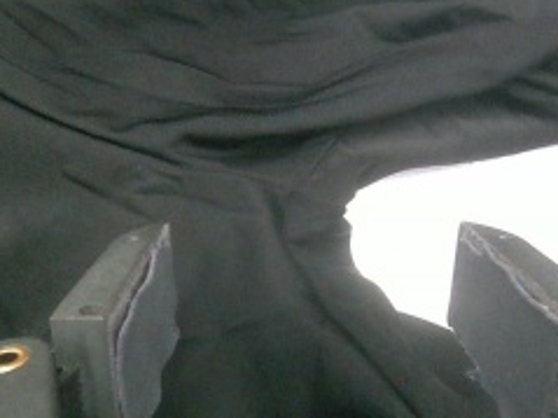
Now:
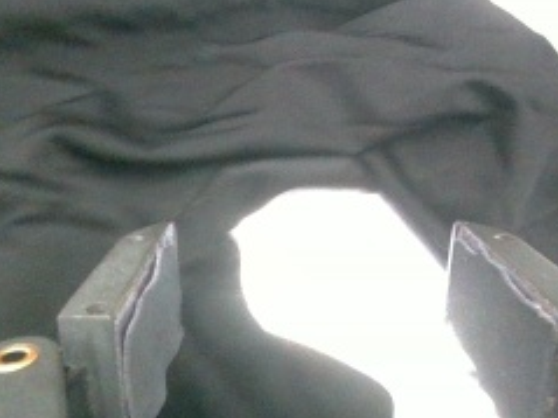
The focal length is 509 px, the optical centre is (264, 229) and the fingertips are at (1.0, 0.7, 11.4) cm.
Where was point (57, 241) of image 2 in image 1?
[180, 212]
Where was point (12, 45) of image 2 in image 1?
[130, 23]
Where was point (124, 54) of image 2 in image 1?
[228, 32]
